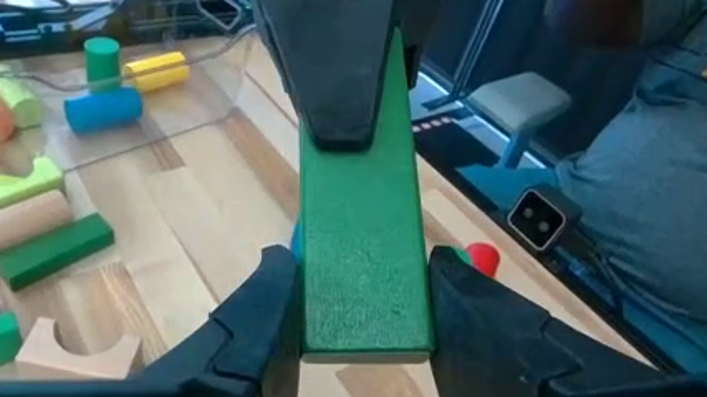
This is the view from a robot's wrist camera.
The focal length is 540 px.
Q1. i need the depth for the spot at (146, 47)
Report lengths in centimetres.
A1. approx. 59.5 cm

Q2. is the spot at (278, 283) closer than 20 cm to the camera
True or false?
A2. true

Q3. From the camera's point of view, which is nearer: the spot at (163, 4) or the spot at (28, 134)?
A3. the spot at (28, 134)

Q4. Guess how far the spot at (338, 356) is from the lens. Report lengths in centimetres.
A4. approx. 9.3 cm

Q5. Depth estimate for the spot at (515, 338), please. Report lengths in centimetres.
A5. approx. 7.0 cm

